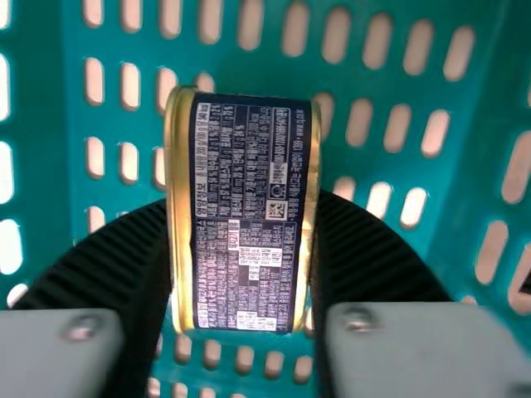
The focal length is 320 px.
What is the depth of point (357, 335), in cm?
6.3
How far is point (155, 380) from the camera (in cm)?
20.9
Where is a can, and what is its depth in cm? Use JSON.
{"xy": [244, 215], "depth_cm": 10.7}
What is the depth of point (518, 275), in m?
0.119
